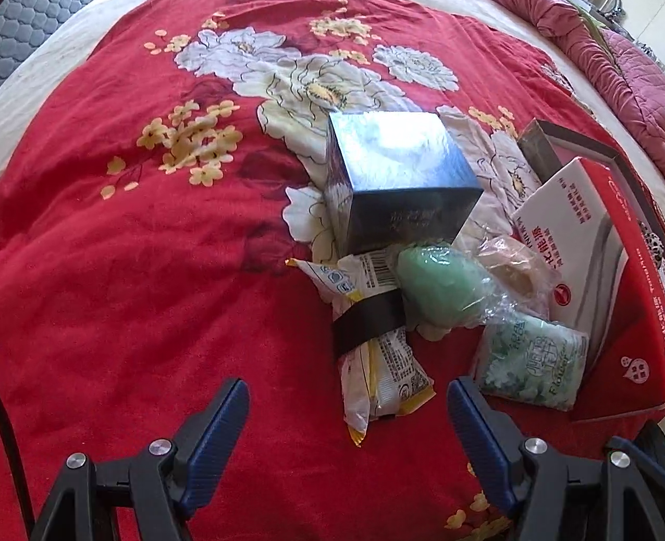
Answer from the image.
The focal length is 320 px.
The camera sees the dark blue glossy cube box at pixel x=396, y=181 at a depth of 0.152 m.
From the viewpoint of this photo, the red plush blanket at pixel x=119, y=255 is 0.168 m away.
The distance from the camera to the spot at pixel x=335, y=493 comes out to 0.138 m.
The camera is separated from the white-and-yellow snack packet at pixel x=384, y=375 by 0.150 m.
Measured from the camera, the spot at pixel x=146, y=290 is 0.166 m away.
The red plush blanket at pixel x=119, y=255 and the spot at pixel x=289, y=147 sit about 0.144 m from each other.
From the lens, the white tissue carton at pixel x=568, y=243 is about 0.178 m away.
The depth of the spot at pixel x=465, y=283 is 0.146 m.
